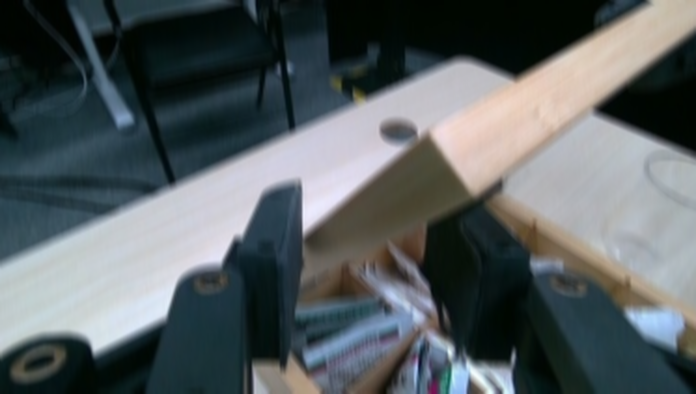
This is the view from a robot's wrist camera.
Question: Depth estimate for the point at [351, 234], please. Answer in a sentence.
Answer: It's about 10 cm away.

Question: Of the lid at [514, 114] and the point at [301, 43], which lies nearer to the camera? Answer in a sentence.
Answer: Pretty sure it's the lid at [514, 114].

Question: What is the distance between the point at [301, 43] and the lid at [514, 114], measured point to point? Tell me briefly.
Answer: About 223 cm, straight-line.

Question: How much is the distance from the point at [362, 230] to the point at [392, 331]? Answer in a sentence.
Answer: They're about 17 cm apart.

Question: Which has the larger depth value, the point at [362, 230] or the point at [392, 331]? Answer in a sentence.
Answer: The more distant is the point at [392, 331].

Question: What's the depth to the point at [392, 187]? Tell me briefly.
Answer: 8 cm, roughly.

